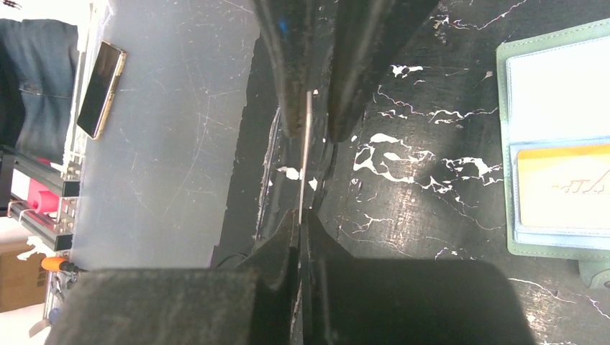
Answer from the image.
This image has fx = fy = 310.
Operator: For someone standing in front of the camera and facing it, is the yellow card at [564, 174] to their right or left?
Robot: left
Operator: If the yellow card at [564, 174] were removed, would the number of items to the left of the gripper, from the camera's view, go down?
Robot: no
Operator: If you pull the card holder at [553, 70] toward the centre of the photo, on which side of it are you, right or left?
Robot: left
